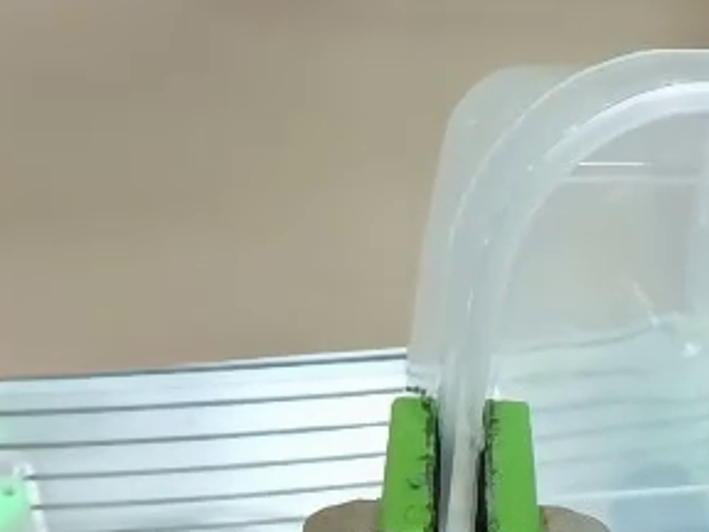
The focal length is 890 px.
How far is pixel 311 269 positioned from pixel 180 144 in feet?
0.30

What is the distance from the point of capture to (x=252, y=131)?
0.40m

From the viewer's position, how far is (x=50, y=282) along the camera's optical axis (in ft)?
1.38

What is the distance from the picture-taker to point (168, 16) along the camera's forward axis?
0.37m

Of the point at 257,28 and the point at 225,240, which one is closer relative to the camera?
the point at 257,28

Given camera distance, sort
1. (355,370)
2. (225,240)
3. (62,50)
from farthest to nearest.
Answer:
(355,370)
(225,240)
(62,50)

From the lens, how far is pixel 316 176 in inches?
16.46

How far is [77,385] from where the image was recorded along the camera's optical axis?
609 millimetres

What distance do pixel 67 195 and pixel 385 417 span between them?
347mm

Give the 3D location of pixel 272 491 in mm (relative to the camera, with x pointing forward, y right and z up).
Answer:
(685, -66, -177)

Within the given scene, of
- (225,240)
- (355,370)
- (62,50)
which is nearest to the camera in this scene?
(62,50)

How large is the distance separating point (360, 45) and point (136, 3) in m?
0.10

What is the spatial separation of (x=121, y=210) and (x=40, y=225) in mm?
40

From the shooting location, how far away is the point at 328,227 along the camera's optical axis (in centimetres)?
43.2

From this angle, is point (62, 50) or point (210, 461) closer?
point (62, 50)

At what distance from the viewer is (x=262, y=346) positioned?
45.6cm

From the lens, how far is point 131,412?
62.7 cm

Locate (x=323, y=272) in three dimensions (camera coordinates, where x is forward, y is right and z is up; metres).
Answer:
(0.442, -0.015, -0.003)

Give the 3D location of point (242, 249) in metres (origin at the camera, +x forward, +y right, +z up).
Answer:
(0.429, -0.054, 0.008)

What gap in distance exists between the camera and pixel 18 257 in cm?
41.0

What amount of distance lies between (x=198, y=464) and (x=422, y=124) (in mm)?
360

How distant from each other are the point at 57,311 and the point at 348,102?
6.91 inches

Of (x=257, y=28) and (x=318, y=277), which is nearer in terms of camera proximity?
(x=257, y=28)
